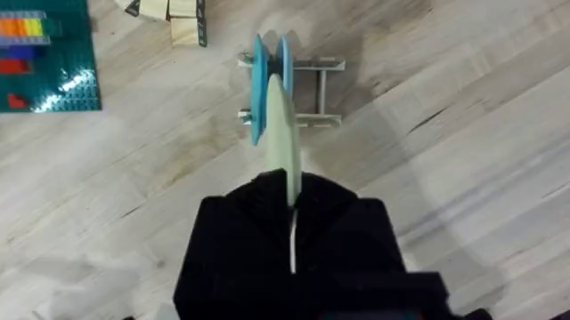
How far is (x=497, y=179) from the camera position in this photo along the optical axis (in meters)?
0.426

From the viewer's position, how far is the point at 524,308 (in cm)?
46.3

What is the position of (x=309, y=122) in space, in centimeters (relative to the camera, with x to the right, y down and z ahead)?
(2.5, -4.1, 39.8)

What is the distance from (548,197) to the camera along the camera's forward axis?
16.93 inches

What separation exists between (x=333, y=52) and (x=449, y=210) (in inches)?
10.15

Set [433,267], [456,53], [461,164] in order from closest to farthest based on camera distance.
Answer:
[456,53] → [461,164] → [433,267]

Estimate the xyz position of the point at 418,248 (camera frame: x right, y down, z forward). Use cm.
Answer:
(17.7, 12.8, 44.6)

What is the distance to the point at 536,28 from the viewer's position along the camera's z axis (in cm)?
38.9

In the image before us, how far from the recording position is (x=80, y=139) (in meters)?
0.420

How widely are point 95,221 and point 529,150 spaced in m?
0.580

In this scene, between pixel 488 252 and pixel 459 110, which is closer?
pixel 459 110

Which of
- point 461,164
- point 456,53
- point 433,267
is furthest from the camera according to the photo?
point 433,267

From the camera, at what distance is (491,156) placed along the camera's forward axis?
42.0 centimetres

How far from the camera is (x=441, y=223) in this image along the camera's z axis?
43.9 centimetres

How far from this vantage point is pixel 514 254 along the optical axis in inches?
17.59

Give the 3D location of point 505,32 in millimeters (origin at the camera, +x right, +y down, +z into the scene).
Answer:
(260, -148, 390)

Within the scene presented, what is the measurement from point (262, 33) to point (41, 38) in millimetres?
230

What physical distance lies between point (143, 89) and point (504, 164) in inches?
18.51

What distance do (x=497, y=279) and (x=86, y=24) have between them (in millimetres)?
631

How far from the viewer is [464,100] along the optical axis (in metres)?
0.406

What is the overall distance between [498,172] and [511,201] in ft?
0.151

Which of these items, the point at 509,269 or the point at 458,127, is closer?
the point at 458,127
